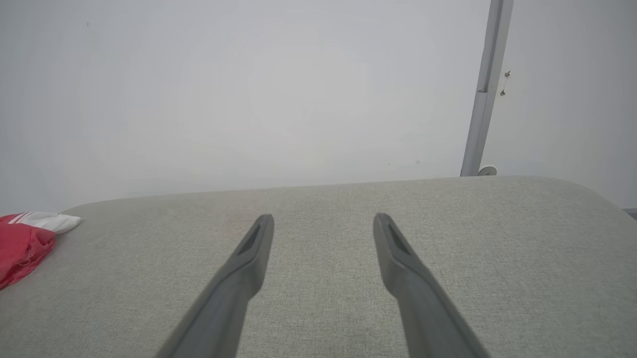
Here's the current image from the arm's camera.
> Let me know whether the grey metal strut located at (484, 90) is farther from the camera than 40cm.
yes
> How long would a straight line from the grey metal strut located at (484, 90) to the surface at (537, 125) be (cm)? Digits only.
16.2
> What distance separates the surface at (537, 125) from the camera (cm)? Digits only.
54.7
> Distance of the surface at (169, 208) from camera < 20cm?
no
